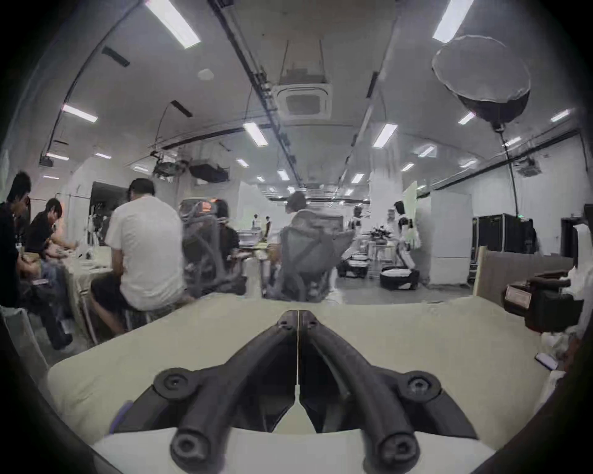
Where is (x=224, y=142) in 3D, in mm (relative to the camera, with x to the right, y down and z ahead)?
(-2903, -3798, 5994)

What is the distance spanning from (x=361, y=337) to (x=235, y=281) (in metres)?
1.068

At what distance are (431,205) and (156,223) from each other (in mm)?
3731

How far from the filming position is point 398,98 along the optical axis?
345.4 cm

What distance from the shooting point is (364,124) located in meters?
4.044

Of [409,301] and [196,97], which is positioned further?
[196,97]

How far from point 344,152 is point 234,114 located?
4.559m

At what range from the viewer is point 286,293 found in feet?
3.804

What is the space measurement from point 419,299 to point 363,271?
147.8 centimetres

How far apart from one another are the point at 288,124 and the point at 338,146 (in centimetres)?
216.5

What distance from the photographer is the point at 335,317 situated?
33.03 inches

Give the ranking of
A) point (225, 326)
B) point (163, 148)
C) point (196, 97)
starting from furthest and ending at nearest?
point (163, 148)
point (196, 97)
point (225, 326)

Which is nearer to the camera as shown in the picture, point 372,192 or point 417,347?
point 417,347

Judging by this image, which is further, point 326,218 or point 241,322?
point 326,218

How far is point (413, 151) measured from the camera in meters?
5.497

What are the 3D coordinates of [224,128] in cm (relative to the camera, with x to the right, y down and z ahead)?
(-226.3, -339.9, 447.5)

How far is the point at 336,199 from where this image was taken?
7518 millimetres

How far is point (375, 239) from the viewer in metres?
3.325

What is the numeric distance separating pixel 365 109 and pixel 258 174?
507.0 cm

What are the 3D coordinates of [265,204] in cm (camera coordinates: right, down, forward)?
(-138.3, -145.4, 745.5)

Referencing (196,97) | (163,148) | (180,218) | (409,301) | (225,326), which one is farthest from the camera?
(163,148)

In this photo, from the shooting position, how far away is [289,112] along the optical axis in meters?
2.789

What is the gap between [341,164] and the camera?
7.261m
